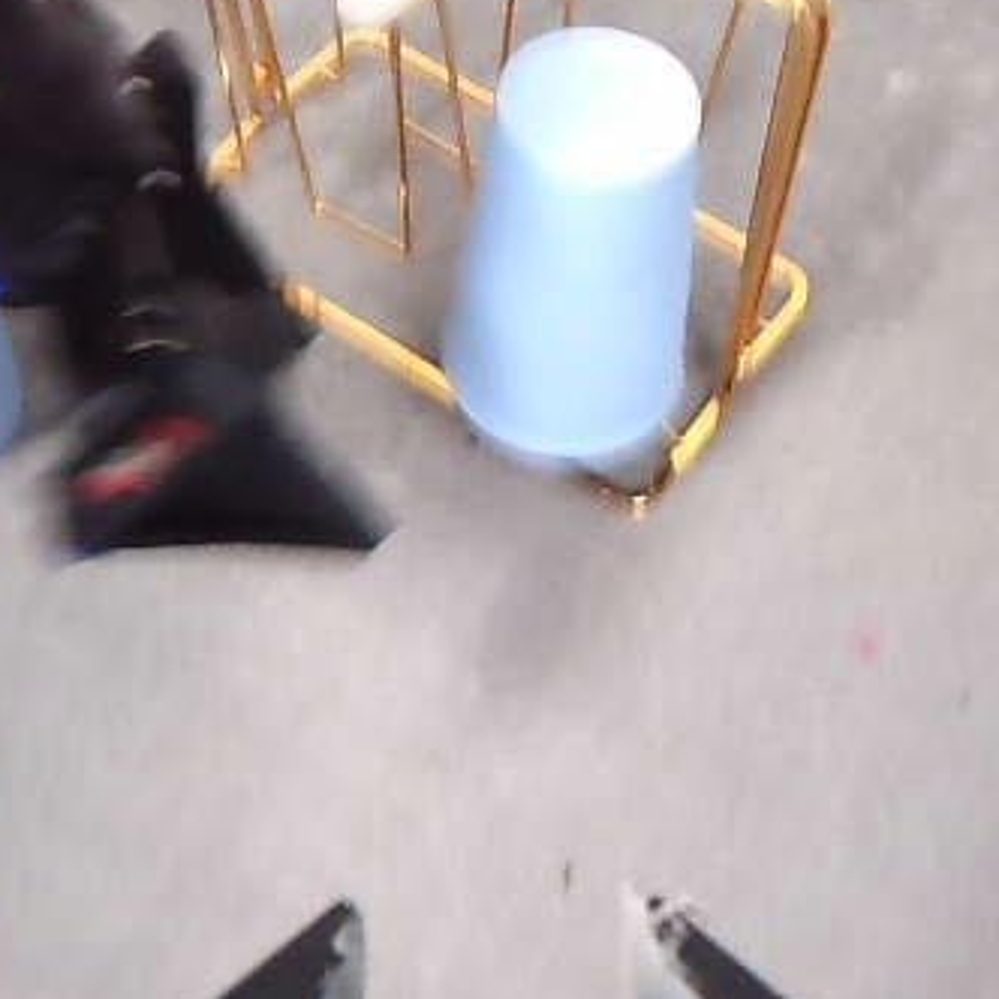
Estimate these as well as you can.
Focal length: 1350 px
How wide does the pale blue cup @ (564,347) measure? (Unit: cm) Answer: roughly 6.6 cm
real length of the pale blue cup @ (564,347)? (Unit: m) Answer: My estimate is 0.129 m.
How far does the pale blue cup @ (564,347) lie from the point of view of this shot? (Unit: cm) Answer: It's 41.1 cm away.
